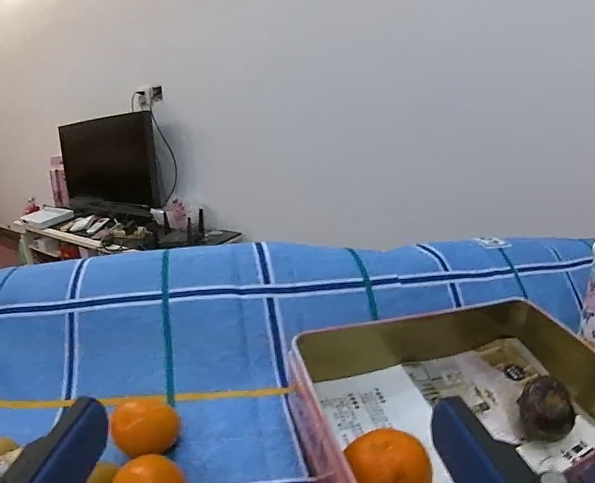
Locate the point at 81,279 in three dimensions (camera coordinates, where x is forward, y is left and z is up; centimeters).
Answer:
(28.3, 17.6, -2.8)

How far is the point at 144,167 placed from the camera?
161.6 cm

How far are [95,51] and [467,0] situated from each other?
182.8 cm

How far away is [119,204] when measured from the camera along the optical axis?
176.2 centimetres

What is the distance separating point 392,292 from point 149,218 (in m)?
1.493

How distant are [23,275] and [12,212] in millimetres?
3438

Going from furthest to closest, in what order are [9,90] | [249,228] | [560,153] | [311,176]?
[9,90]
[249,228]
[311,176]
[560,153]

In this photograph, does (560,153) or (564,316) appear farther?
(560,153)

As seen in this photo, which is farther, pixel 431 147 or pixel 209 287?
pixel 431 147

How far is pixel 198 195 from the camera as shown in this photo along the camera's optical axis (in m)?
1.680

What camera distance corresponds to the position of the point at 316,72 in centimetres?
127.5

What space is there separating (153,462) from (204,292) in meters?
0.147

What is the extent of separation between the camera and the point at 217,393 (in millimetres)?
241

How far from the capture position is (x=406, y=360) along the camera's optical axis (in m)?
0.269

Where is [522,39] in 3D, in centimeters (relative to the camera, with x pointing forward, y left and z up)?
(91.9, -68.4, 62.9)

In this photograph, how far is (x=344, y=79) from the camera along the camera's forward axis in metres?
1.239

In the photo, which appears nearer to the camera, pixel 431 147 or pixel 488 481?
pixel 488 481

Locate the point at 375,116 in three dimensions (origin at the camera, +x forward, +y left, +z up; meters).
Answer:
(1.229, -0.261, 0.418)

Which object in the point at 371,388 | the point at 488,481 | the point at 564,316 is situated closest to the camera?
the point at 488,481

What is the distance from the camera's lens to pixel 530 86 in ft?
3.129

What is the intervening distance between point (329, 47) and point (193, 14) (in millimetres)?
659

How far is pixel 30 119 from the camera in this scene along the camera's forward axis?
2.272 meters

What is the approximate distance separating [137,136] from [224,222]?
21.89 inches
